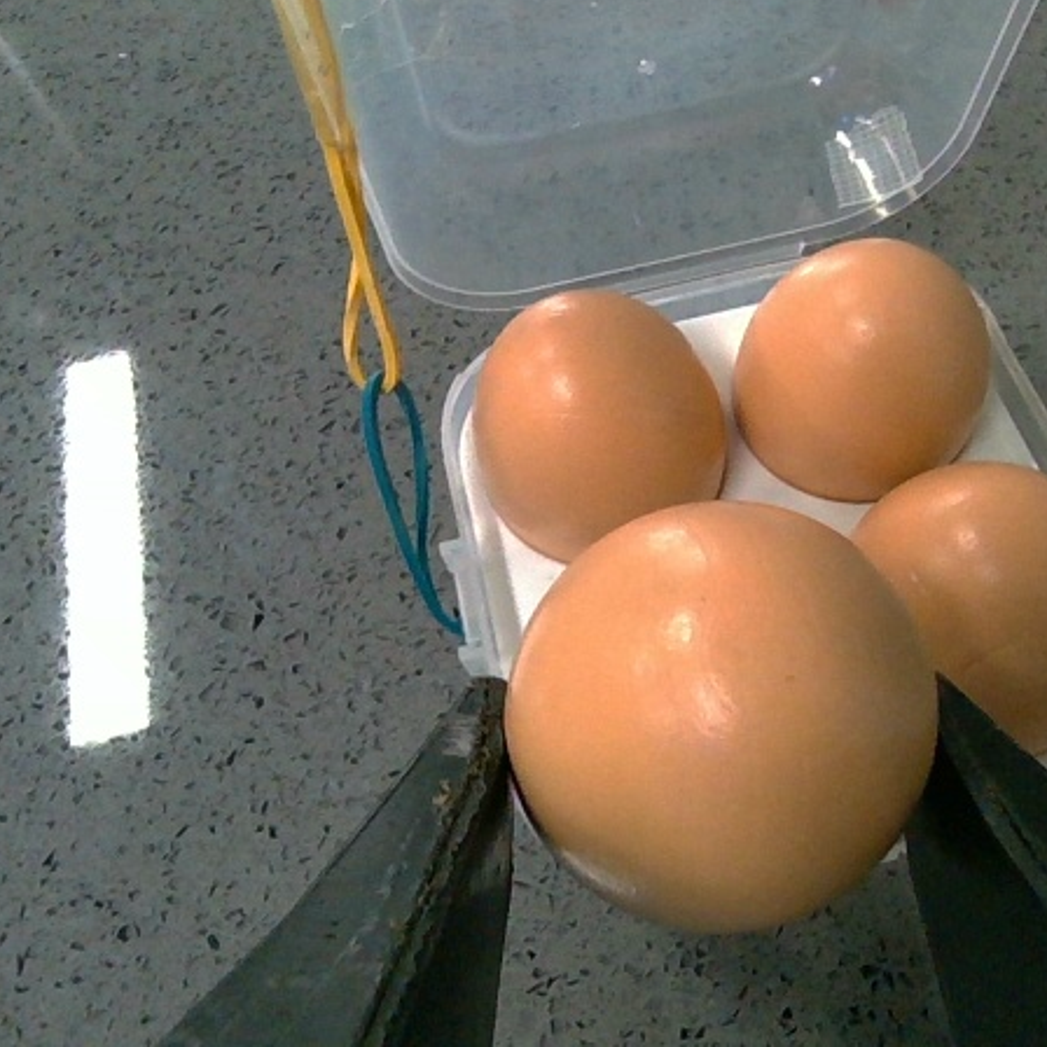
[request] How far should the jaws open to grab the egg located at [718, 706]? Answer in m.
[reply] approx. 0.040 m
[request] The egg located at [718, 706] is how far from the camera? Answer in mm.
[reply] approx. 80 mm
